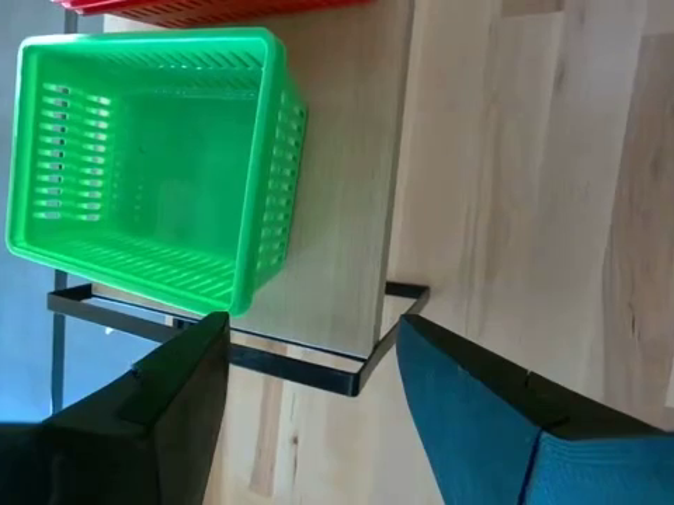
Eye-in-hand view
Compared with the fingertips, the green basket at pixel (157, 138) sits off to the side by 8.3 centimetres left.
To bring the jaws onto the green basket vertically in the wrist view, the gripper should travel 3.0 centimetres up.
The distance from the camera to the green basket comes out to 26.6 centimetres.
